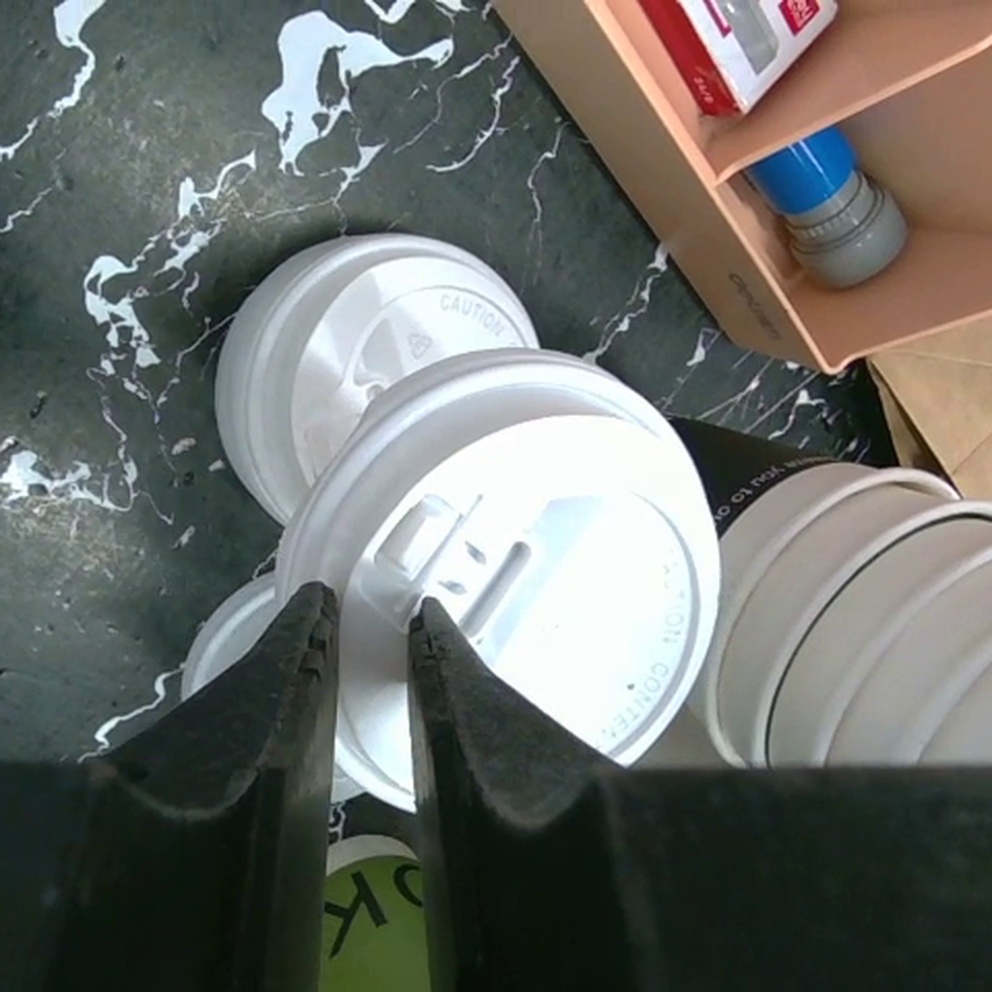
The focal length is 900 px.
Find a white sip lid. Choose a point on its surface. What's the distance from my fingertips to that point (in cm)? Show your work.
Where the fingertips would meet: pixel (370, 611), depth ≈ 14.9 cm
White sip lid: pixel (379, 304), depth ≈ 22.6 cm
Ahead = object depth − fingertip depth = 22.6 − 14.9 = 7.7 cm
Right of the fingertips ≈ 0.1 cm
Down from the fingertips ≈ -6.8 cm
Distance = √(ahead² + right² + down²) = √(7.7² + 0.1² + (-6.8)²) = 10.3 cm
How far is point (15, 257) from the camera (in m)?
0.222
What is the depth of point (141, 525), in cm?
26.0
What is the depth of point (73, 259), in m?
0.228
